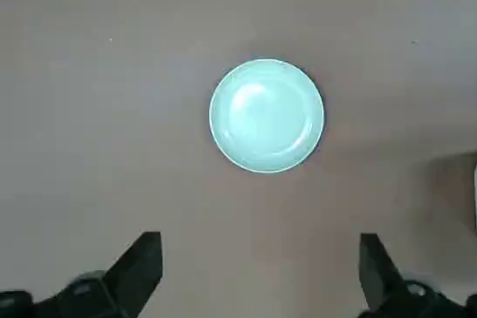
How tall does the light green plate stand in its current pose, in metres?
0.020m
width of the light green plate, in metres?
0.201m
